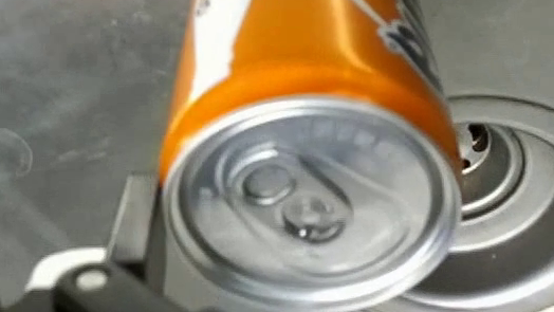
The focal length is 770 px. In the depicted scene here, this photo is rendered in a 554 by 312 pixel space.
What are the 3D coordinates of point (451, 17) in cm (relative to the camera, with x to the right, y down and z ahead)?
(5.2, -4.1, 23.2)

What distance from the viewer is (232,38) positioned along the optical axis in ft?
0.49

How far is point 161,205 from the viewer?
0.471 feet

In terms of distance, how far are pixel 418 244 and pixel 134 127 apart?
137 mm

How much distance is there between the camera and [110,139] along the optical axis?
0.26m

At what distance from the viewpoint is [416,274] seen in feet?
0.50

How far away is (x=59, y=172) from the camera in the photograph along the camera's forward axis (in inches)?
10.65

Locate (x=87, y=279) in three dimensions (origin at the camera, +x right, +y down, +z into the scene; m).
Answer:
(-0.028, 0.018, 0.112)

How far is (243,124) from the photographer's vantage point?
0.14 m

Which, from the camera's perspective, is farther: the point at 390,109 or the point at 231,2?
the point at 231,2

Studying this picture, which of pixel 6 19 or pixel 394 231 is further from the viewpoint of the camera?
pixel 6 19

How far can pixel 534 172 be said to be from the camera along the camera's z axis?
0.29 metres

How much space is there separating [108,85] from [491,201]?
159 mm

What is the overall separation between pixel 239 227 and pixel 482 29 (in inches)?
4.77

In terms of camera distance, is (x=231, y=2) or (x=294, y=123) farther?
(x=231, y=2)

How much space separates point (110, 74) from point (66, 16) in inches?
0.95

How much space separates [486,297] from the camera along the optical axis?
0.32m
